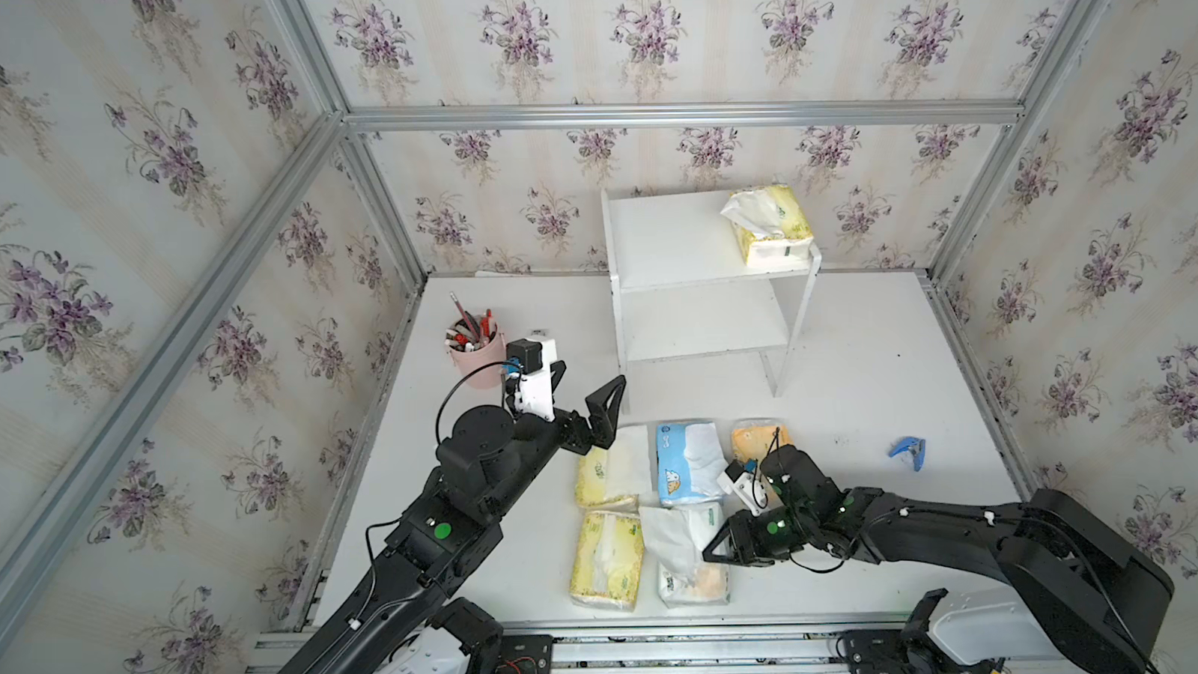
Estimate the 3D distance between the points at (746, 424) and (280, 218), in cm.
77.9
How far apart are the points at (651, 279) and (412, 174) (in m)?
0.603
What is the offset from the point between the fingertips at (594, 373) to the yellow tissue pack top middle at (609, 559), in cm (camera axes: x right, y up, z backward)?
0.9, -27.8, -9.6
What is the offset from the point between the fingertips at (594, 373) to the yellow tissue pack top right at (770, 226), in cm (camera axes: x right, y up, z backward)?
23.8, 20.0, -7.5
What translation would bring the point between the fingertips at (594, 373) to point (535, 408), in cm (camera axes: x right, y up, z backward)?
-5.6, -3.2, 8.4
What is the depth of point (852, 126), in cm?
102.2
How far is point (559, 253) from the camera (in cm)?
122.1
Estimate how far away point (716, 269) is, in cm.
77.4
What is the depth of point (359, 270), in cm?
104.3
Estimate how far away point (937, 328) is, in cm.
114.7
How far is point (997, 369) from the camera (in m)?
1.084
